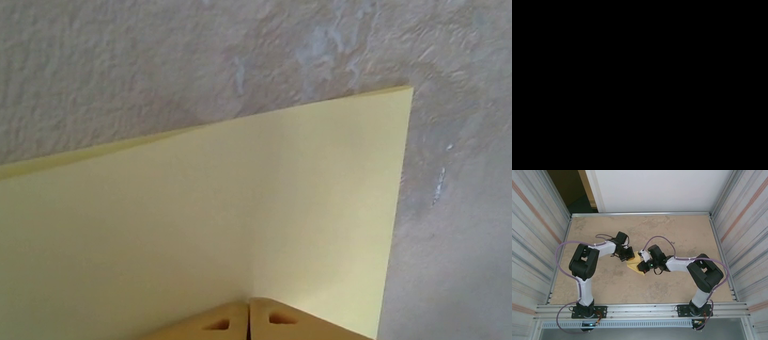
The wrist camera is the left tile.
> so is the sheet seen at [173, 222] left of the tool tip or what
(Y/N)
Y
